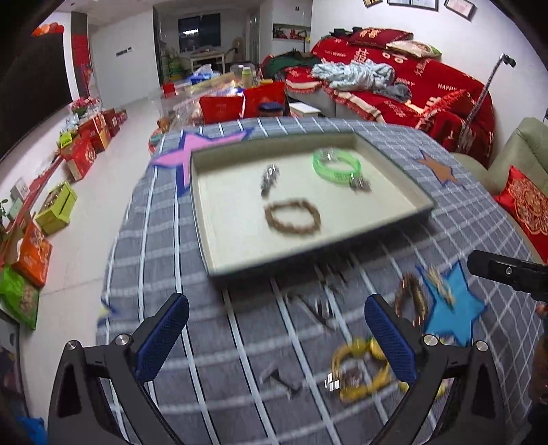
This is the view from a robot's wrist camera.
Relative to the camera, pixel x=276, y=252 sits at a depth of 8 inches.
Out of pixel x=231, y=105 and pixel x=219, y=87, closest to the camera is pixel x=231, y=105.
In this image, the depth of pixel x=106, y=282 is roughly 7 inches.
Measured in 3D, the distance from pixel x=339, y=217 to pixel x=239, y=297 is 6 inches.
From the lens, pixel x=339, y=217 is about 9 inches away.
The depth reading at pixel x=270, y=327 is 6 inches.
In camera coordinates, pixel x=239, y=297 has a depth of 7 inches.
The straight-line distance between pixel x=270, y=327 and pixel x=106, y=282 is 7 inches.
